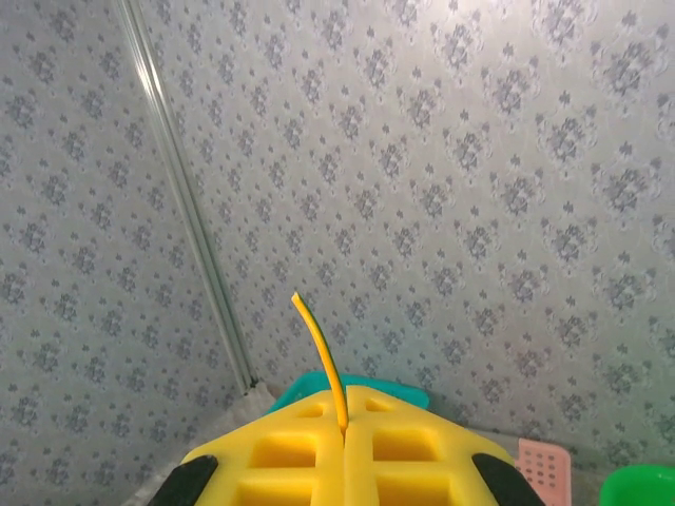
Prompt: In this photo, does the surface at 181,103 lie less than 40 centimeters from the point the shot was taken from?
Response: No

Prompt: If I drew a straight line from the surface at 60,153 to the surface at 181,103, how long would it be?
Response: About 23.8 centimeters

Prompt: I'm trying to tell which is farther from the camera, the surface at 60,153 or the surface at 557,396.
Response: The surface at 60,153

